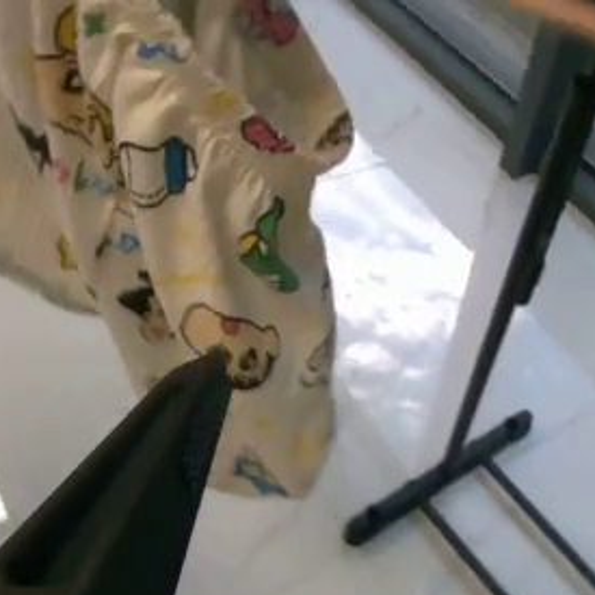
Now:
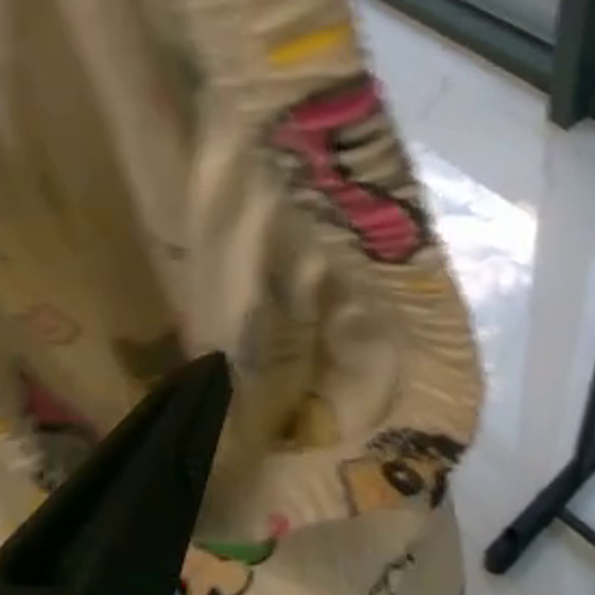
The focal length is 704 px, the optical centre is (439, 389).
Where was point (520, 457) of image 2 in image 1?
[399, 450]
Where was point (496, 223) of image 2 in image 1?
[436, 253]
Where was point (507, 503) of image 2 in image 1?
[378, 486]
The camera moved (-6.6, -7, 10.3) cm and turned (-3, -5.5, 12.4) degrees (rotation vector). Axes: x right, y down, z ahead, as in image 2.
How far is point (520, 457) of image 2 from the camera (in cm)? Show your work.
Same point in image 1: (399, 450)
Lens distortion: small
With the camera's turn undone = (399, 450) rotated by (3, 5.5, -12.4) degrees = (476, 413)
Shift in x = 476 − 520 = -44 px
Pixels from centre = 476 − 439 = 37 px
Depth = (focal length × move right − pixels from centre × move ahead) / shift = (704 × (-6.6) − 37 × 10.3) / (-44) = (-4646.4 − 381.1) / (-44) = -5027.5 / (-44) = 114.3 cm
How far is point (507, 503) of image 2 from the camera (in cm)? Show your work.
Same point in image 1: (378, 486)
Lens distortion: small
With the camera's turn undone = (378, 486) rotated by (3, 5.5, -12.4) degrees = (463, 452)
Shift in y = 452 − 503 = -51 px
Pixels from centre = 452 − 389 = 63 px
Depth = (focal length × move down − pixels from centre × move ahead) / shift = (704 × (-7) − 63 × 10.3) / (-51) = (-4928 − 648.9) / (-51) = -5576.9 / (-51) = 109.4 cm
